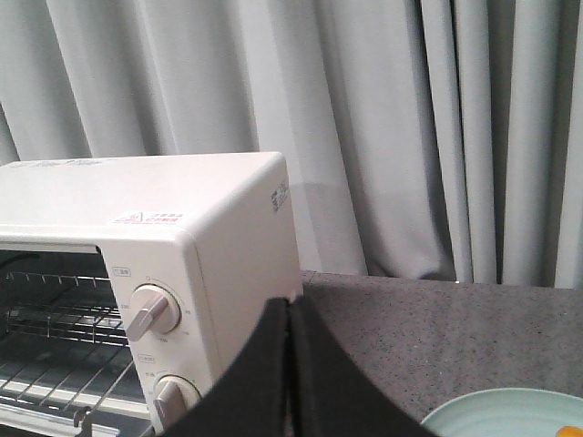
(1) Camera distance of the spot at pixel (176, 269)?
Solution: The spot at pixel (176, 269) appears at a camera distance of 28.2 centimeters.
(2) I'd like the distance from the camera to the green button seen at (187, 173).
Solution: This photo doesn't show any green button.
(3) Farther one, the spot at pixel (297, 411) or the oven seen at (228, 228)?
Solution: Of the pair the spot at pixel (297, 411) and the oven seen at (228, 228), the one farther out is the oven seen at (228, 228).
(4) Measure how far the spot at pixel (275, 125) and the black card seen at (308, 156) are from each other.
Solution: I can't see the black card here.
